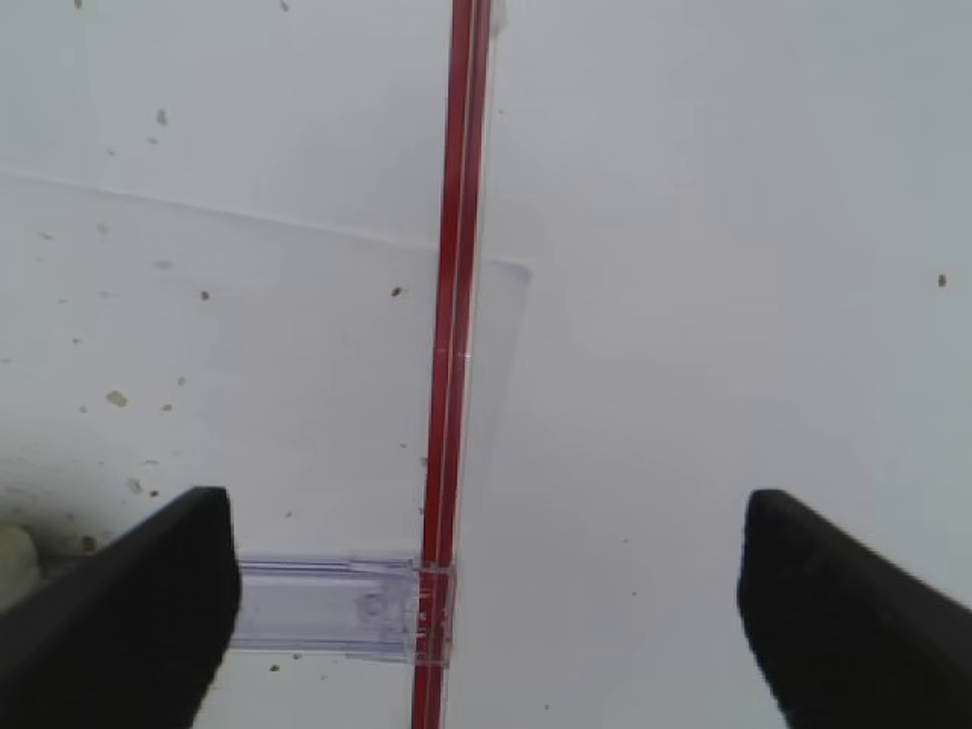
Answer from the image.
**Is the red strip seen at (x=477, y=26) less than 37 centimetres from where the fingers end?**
yes

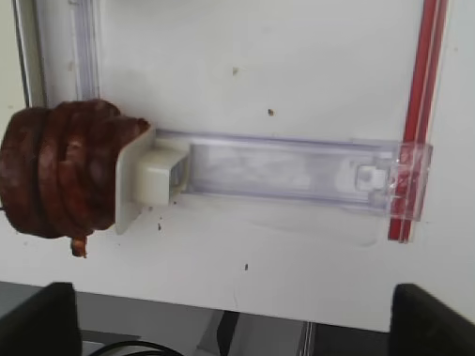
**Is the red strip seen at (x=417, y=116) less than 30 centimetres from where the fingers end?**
yes

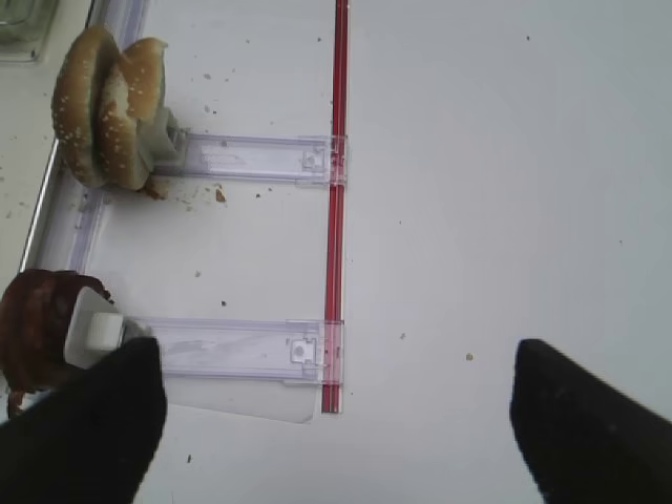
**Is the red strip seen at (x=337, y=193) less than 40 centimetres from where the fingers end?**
yes

